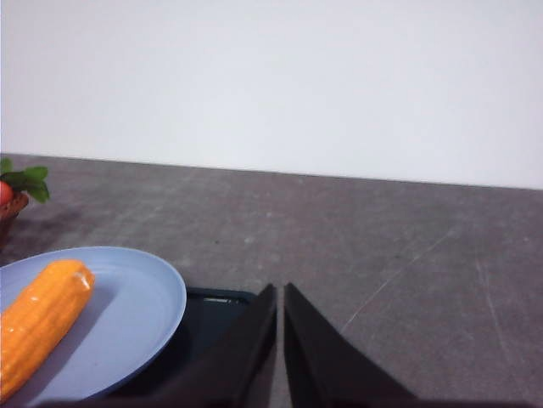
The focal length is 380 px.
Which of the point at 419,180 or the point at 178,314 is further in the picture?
the point at 419,180

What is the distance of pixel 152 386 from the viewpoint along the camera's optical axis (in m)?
0.281

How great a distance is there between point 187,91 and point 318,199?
1.054 feet

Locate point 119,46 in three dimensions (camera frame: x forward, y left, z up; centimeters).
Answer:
(70.0, 29.0, 28.5)

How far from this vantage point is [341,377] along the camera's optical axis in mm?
71

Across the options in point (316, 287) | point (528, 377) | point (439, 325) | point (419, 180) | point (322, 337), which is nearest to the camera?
point (322, 337)

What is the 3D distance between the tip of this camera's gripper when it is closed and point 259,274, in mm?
309

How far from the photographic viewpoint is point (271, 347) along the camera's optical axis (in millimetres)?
102

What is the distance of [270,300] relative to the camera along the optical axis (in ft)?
0.352

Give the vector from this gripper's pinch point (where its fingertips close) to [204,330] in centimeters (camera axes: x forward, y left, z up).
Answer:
(21.4, 6.6, -8.2)

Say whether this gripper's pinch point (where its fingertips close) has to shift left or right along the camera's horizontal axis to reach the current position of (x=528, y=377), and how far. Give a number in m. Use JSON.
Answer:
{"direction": "right", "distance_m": 0.198}

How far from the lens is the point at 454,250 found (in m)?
0.492

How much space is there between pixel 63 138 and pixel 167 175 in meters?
0.255

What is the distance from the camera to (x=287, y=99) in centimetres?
69.8

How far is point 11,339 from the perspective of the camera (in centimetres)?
25.9

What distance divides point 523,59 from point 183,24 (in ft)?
1.880

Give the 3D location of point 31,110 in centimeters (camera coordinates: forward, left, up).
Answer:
(76.9, 49.3, 18.4)

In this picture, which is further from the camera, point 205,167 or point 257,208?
point 205,167

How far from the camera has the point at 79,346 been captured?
0.310 meters

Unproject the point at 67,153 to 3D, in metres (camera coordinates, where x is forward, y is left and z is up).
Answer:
(0.799, 0.438, 0.103)

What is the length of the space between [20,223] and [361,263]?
45.6 centimetres

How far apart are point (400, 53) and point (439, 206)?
0.261 metres

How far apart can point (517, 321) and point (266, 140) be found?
50.1 cm

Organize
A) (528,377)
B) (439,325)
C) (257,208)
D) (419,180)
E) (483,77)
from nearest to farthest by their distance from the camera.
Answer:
(528,377) < (439,325) < (257,208) < (483,77) < (419,180)

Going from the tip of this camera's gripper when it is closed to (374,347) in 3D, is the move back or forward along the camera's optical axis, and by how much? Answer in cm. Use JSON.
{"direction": "forward", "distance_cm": 20.7}

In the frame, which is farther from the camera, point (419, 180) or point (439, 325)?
point (419, 180)

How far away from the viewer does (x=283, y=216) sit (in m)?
0.570
